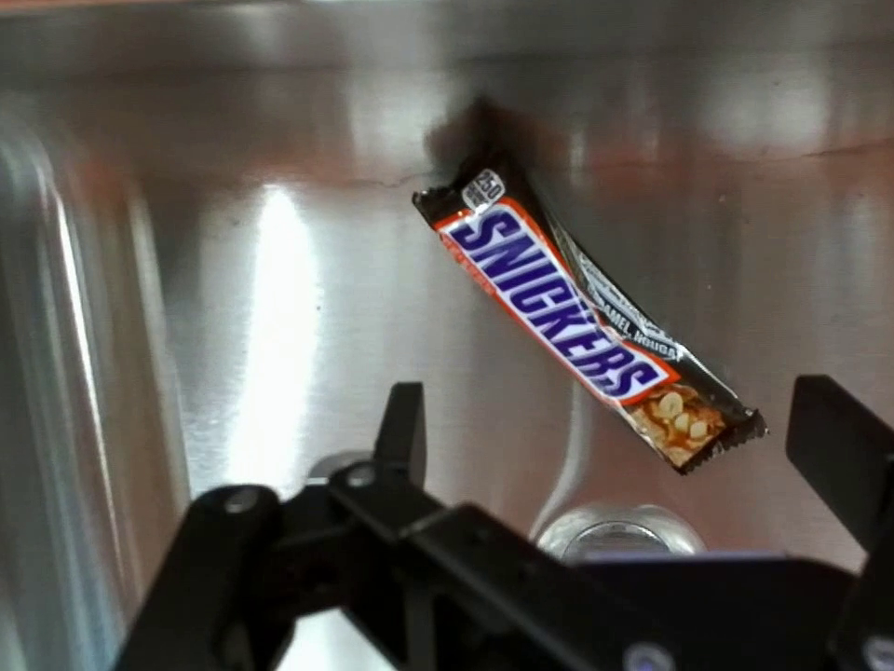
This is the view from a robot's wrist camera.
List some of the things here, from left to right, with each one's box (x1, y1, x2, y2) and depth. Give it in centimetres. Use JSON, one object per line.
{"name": "round silver metal object", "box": [224, 487, 258, 514], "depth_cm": 10.7}
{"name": "round silver metal object", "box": [345, 463, 376, 487], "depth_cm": 11.3}
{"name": "Snickers candy bar", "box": [413, 146, 766, 473], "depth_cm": 20.0}

